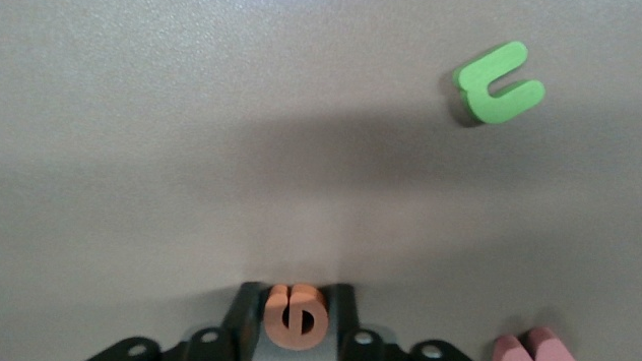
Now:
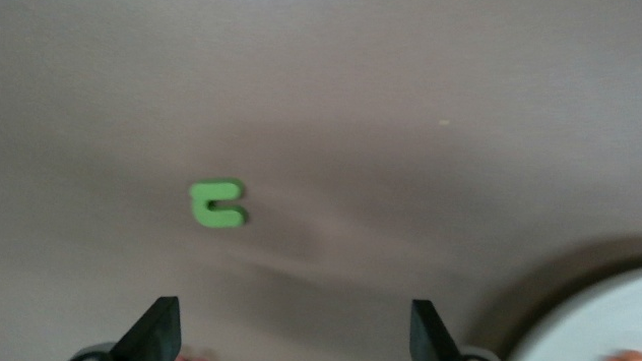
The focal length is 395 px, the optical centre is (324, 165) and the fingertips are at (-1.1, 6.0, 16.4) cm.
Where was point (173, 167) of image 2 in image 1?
[416, 66]
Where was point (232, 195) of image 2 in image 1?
[522, 58]
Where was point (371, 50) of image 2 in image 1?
out of view
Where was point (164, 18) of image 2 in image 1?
out of view
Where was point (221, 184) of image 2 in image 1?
[501, 49]
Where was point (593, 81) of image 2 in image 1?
out of view
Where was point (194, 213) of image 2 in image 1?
[474, 110]
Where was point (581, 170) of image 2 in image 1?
out of view
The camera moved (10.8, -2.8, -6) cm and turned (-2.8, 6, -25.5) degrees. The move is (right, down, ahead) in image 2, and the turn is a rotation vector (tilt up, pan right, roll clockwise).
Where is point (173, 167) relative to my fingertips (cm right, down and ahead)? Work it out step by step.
Same point in image 1: (416, 66)
Lens distortion: small
Corrected for the turn = (416, 66) rotated by (2.8, -6, 25.5) degrees = (412, 88)
Shift in x = 412 − 173 = 239 px
Pixels from centre = 412 − 324 = 88 px
Depth = (focal length × move right − pixels from centre × move ahead) ÷ shift = (395 × 10.8 − 88 × (-6)) ÷ 239 = (4266 − (-528)) ÷ 239 = 4794 ÷ 239 = 20.1 cm
Right of the camera = (x − centre x) × depth ÷ focal length = (173 − 324) × 20.1 ÷ 395 = -7.7 cm
Down from the camera = (y − centre y) × depth ÷ focal length = (167 − 165) × 20.1 ÷ 395 = 0.1 cm
From the fingertips = (right, down, depth) − fingertips = (-7.7, 0.1, 20.1) − (-1.1, 6.0, 16.4) = (-6.6, -5.9, 3.7) cm
Would the fingertips close on that exact spot? no
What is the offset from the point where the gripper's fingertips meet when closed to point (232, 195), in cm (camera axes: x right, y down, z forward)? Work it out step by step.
Same point in image 1: (522, 58)
Lens distortion: small
Corrected for the turn = (522, 58) rotated by (2.8, -6, 25.5) degrees = (504, 127)
Shift in x = 504 − 232 = 272 px
Pixels from centre = 504 − 324 = 180 px
Depth = (focal length × move right − pixels from centre × move ahead) ÷ shift = (395 × 10.8 − 180 × (-6)) ÷ 272 = (4266 − (-1080)) ÷ 272 = 5346 ÷ 272 = 19.7 cm
Right of the camera = (x − centre x) × depth ÷ focal length = (232 − 324) × 19.7 ÷ 395 = -4.6 cm
Down from the camera = (y − centre y) × depth ÷ focal length = (195 − 165) × 19.7 ÷ 395 = 1.5 cm
From the fingertips = (right, down, depth) − fingertips = (-4.6, 1.5, 19.7) − (-1.1, 6.0, 16.4) = (-3.5, -4.5, 3.3) cm
Would the fingertips close on that exact spot? no
